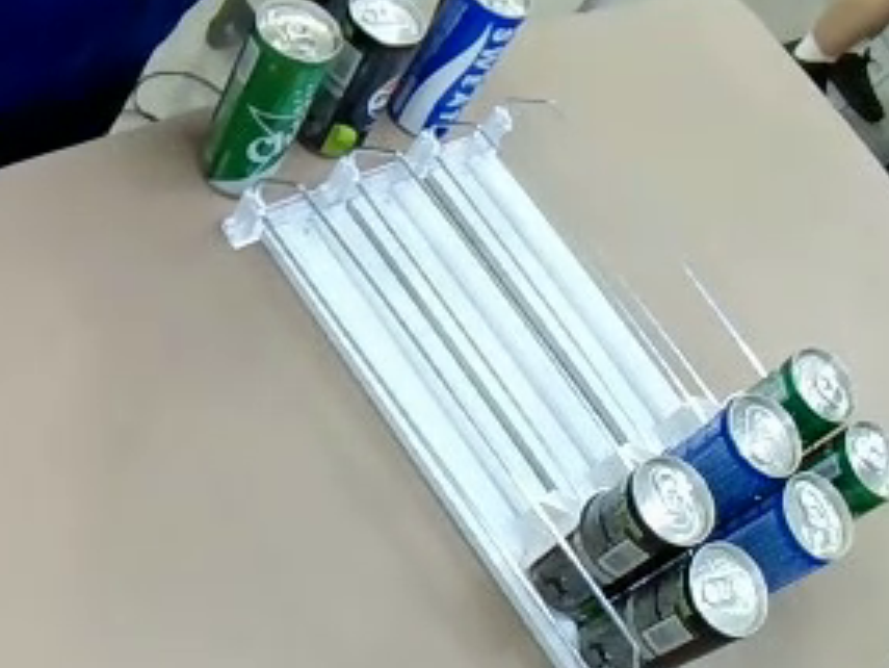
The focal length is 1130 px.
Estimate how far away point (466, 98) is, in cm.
78.2
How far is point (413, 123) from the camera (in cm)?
79.1
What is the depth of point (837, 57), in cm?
232.9
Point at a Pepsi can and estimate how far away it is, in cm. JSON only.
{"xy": [743, 454], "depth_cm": 58.5}
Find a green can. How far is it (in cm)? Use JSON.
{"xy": [812, 385], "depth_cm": 62.8}
